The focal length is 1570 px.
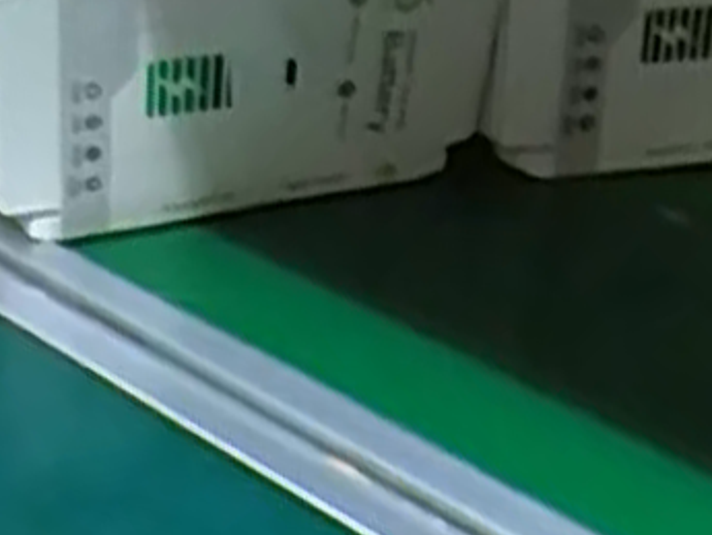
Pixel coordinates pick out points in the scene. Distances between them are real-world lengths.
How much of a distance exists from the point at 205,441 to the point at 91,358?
5.2 centimetres

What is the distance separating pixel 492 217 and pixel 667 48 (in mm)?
84

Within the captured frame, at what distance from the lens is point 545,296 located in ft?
1.913

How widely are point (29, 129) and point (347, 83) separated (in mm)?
108

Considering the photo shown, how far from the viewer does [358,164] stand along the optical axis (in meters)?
0.543

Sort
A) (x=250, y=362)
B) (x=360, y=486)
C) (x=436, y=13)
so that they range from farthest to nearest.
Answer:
(x=436, y=13) → (x=250, y=362) → (x=360, y=486)

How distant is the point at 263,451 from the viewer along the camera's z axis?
0.420 metres

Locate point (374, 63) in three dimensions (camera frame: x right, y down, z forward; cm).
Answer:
(0.6, -6.8, 52.2)

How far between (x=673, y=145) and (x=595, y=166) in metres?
0.029

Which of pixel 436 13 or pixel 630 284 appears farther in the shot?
pixel 630 284

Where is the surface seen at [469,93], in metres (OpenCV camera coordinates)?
(0.039, -0.060, 0.546)

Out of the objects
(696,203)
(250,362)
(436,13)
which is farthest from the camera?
(696,203)

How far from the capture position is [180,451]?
41.2cm

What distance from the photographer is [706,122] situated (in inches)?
22.50

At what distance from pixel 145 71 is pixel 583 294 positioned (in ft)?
0.634

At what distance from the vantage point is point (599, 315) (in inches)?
23.15

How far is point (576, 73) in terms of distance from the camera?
549 millimetres

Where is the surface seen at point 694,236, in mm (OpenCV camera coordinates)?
(123, -11, 584)

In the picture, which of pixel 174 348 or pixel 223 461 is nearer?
pixel 223 461

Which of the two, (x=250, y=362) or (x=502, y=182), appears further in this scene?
(x=502, y=182)

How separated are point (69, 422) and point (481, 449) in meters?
0.122

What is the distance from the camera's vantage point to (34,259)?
1.628 feet

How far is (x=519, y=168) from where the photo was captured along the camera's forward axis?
56.4 centimetres
